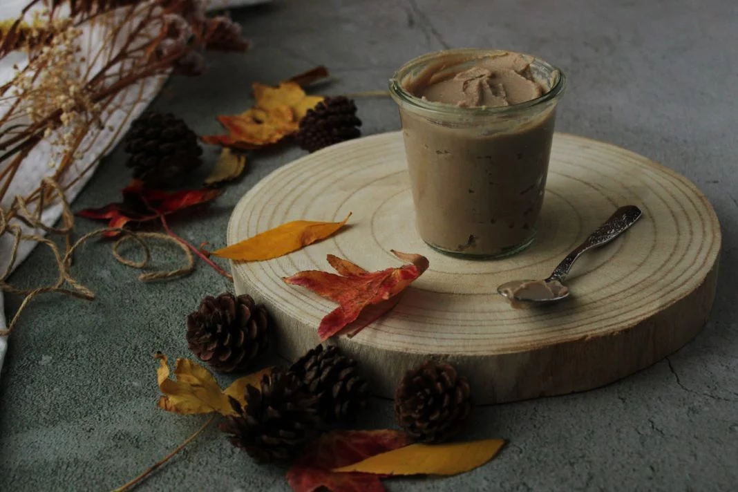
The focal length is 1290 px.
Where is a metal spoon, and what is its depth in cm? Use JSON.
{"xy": [562, 270], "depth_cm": 59.9}
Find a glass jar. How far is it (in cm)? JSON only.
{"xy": [477, 159], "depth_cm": 58.6}
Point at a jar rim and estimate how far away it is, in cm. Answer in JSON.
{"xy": [468, 111], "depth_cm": 57.1}
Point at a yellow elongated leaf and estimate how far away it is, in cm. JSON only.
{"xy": [429, 459], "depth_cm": 55.0}
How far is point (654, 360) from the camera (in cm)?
59.1
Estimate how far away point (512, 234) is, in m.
0.613
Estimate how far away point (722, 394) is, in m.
0.575
